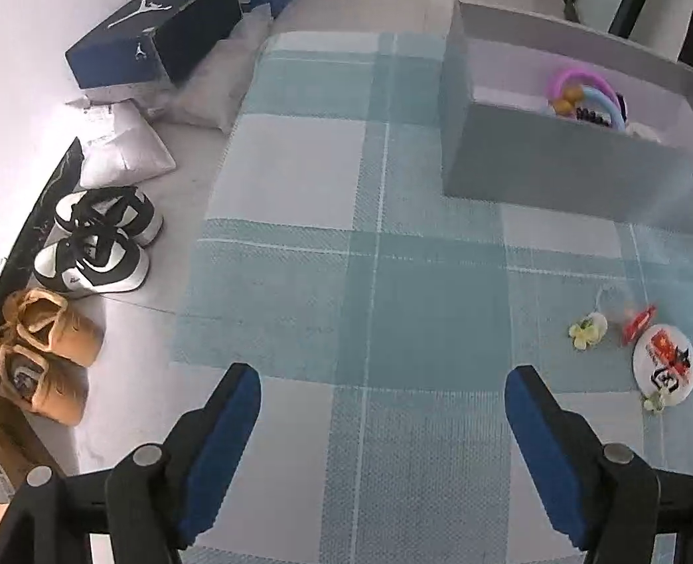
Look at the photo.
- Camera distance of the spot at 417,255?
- 0.183m
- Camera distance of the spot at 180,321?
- 0.171m
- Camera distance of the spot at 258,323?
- 0.170m
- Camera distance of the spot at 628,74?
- 0.191m
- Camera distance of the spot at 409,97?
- 0.228m
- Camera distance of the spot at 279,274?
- 0.180m
